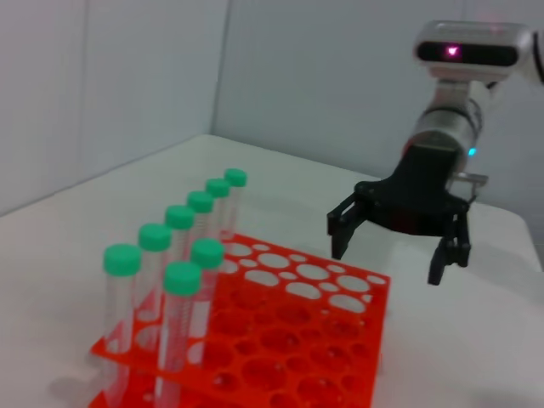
To put the green cap at (182, 275) dead centre, is aiming the camera a bit more to the right the correct fix?
no
If a hook dragged the test tube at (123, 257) horizontally until it reached the nearer side edge of the picture, would it move right or left?
left
If something struck the test tube on its left as seen in the photo, would the test tube move toward the middle or the edge of the frame?
the middle
